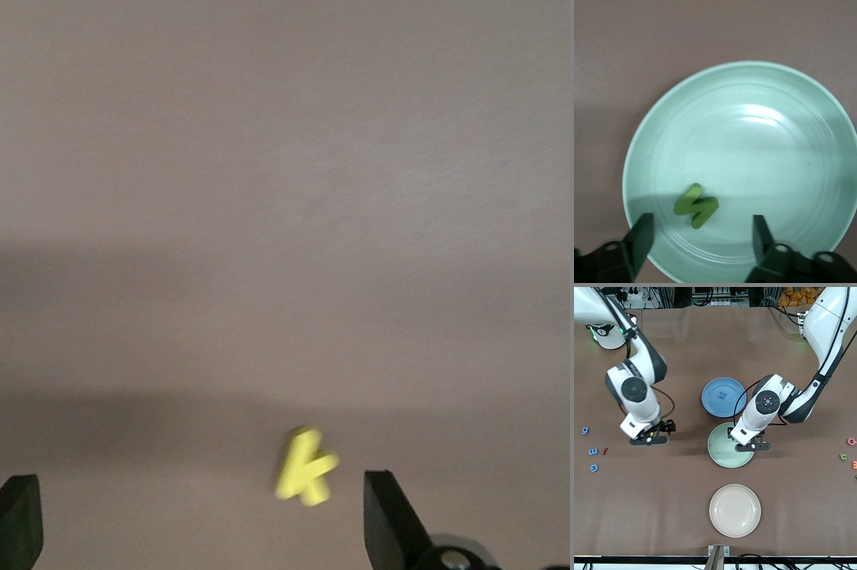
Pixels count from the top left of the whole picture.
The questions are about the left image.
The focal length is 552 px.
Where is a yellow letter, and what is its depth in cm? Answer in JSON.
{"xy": [304, 469], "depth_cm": 26.8}
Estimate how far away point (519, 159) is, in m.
0.27
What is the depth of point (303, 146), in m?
0.26
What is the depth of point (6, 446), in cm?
26.2
